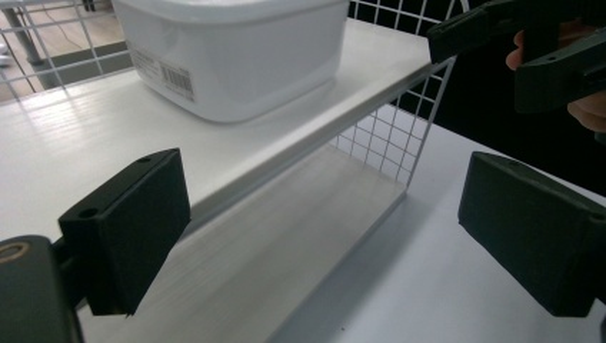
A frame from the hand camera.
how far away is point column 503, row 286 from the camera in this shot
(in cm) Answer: Somewhere near 33.2 centimetres.
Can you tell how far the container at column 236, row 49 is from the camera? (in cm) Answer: 14.7 centimetres from the camera.
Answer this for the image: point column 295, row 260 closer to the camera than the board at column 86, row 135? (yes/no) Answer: No
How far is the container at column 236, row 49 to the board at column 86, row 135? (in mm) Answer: Best guess: 95 millimetres.
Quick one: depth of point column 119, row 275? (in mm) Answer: 63 millimetres.
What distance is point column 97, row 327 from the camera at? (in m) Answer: I'd estimate 0.263 metres.
